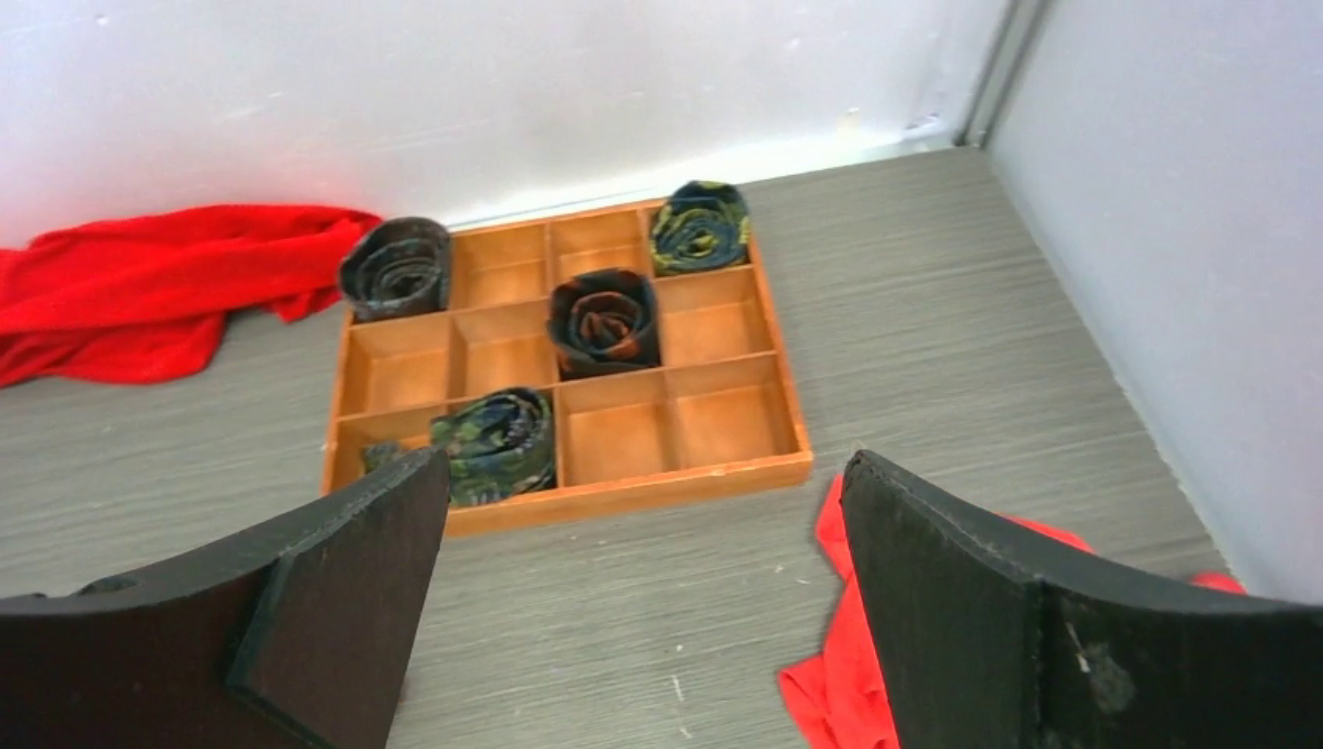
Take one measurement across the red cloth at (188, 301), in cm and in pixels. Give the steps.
Actual size ≈ 13.5 cm
Endpoints: (176, 212), (199, 371)
Size in pixels = sqrt((199 - 176)^2 + (371 - 212)^2) = 161 px
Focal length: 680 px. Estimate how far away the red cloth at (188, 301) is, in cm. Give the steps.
Depth = focal length * actual size / size in pixels = 680 * 13.5 / 161 = 57.0 cm
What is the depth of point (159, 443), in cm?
55.7
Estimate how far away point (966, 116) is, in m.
0.66
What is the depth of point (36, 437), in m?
0.57
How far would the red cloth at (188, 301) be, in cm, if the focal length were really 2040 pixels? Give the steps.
Depth = focal length * actual size / size in pixels = 2040 * 13.5 / 161 = 171.1 cm
